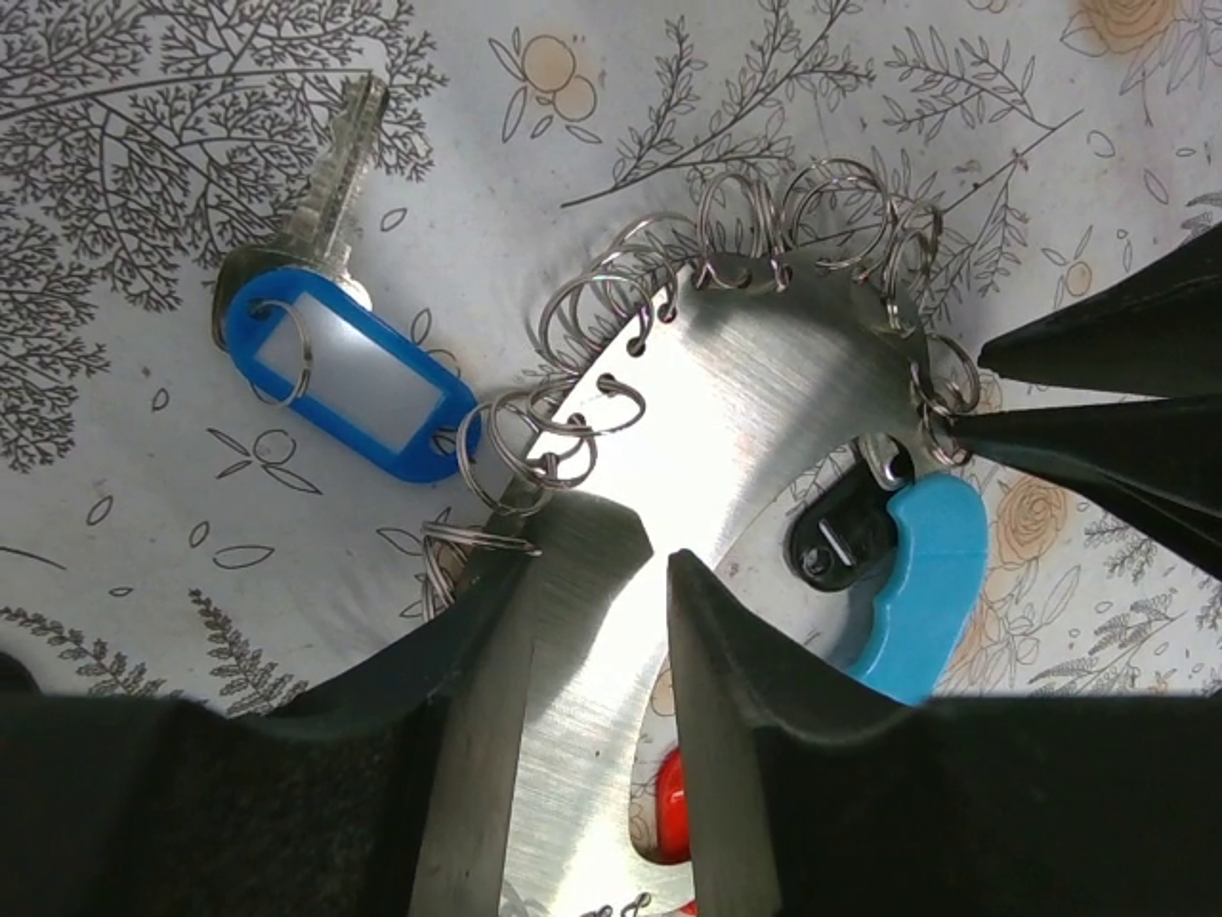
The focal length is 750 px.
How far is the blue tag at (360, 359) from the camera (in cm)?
13.5
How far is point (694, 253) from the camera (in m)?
0.154
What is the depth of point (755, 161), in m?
0.155
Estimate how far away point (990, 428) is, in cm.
16.1
